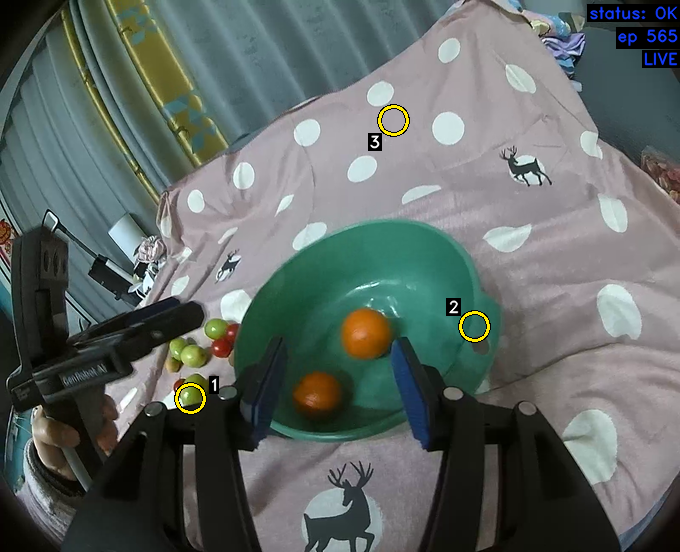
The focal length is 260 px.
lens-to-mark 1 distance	26.5 centimetres.
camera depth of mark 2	13.5 centimetres.
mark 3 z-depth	47.7 centimetres.
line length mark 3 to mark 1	61.4 centimetres.
